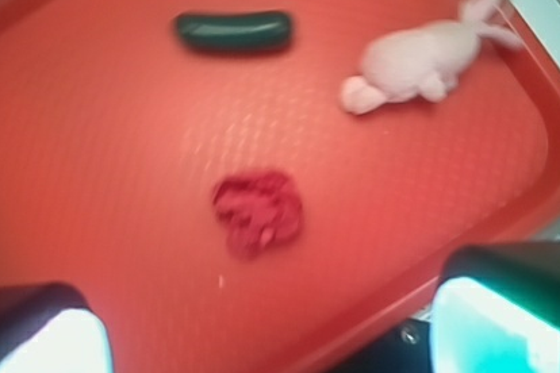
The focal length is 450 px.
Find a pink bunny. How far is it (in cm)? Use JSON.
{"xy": [407, 65], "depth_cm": 24.1}
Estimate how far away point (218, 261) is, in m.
0.265
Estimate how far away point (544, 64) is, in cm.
25.6
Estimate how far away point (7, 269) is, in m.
0.270
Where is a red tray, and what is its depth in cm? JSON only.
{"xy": [52, 141], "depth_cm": 27.9}
